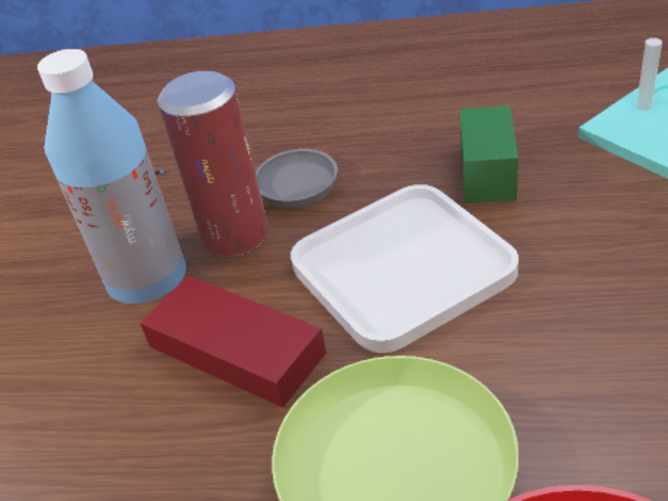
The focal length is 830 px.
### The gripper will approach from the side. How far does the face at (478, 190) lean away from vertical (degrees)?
0

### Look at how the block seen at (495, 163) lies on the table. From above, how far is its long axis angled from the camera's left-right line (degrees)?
86

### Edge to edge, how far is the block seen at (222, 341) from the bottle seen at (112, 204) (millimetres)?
23

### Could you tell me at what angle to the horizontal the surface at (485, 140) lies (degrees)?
0

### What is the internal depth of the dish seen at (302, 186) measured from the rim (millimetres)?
10

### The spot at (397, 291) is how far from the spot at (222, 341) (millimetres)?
129

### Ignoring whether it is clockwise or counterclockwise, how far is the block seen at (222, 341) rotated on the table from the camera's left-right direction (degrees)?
33

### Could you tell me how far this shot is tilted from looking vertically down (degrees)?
49

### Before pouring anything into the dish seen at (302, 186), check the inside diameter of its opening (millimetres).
64

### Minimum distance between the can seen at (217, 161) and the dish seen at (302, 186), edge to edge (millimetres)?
13

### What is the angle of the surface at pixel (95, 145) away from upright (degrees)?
27

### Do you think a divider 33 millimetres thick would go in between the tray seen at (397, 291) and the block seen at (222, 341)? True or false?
false

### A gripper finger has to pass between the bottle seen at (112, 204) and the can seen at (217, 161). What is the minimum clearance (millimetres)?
17

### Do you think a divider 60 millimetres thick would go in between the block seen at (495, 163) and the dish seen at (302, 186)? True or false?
true

